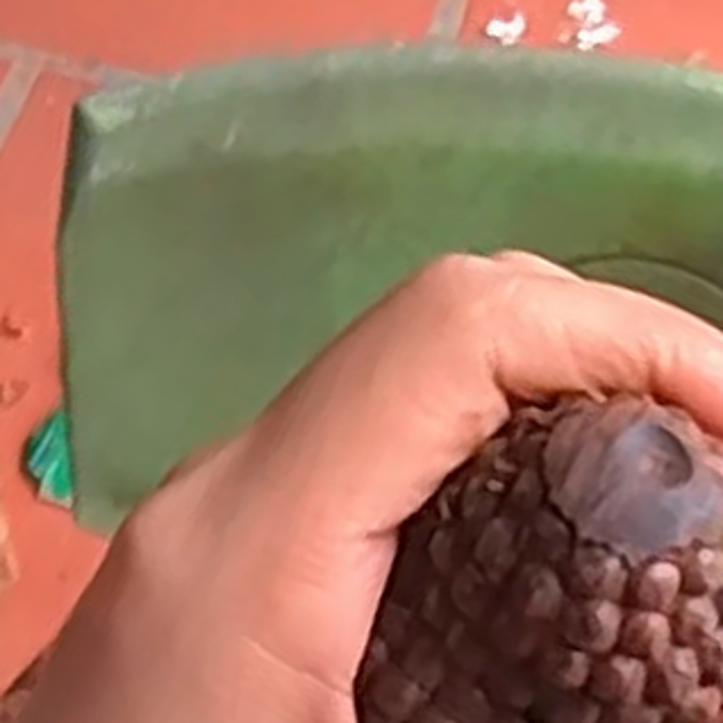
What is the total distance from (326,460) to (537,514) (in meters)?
0.023

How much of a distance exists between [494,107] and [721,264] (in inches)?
2.61

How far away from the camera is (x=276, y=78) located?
376 millimetres

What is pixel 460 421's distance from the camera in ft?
0.546

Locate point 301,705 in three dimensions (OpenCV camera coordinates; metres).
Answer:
(-0.006, 0.034, 0.168)

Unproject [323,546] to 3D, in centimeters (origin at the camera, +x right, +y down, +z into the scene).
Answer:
(-0.4, 1.8, 16.5)

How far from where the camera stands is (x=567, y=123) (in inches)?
14.68

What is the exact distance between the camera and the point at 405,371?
0.546 feet

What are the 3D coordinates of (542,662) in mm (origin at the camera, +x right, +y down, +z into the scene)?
(17, 28, 159)

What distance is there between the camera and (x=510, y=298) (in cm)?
16.7

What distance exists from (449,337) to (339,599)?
0.028 meters

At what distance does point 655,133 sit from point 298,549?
229mm

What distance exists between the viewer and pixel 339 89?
0.374 meters

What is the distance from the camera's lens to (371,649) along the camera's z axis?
0.170 metres

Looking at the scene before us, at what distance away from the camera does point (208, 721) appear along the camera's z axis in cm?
16.7

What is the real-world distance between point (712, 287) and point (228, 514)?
24.7cm

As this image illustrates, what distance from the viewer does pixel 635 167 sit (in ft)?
1.230
